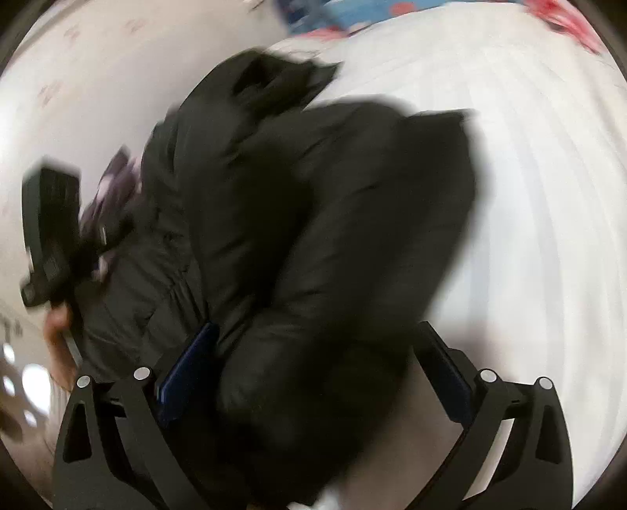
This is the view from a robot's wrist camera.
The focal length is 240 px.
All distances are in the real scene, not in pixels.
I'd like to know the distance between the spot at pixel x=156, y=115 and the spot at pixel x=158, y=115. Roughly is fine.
0.01 m
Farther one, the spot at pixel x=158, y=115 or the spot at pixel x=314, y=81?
the spot at pixel x=158, y=115
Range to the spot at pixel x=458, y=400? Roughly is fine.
0.06 m
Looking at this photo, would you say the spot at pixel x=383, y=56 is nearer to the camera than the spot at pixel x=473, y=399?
no
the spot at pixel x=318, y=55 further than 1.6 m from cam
no
